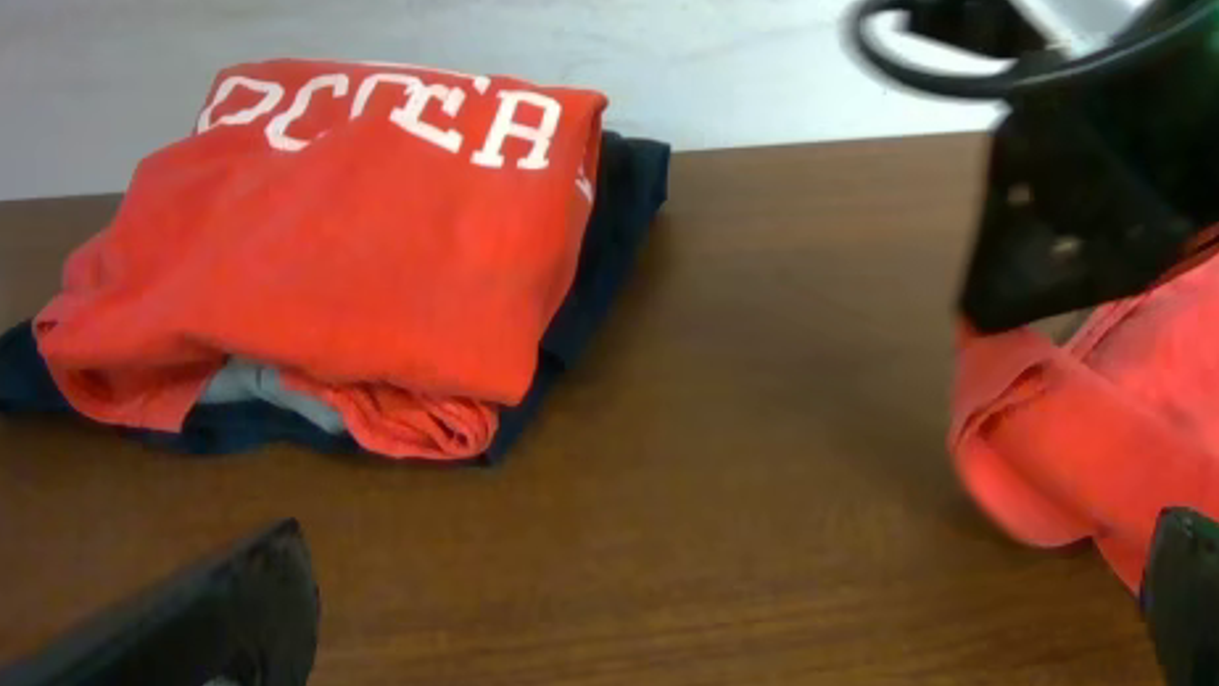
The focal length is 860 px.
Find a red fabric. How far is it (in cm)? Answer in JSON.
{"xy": [339, 241], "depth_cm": 34.5}
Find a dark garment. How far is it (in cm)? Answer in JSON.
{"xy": [9, 386], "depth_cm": 38.9}
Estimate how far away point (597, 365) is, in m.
0.41
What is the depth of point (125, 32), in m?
0.56
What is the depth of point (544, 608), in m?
0.29
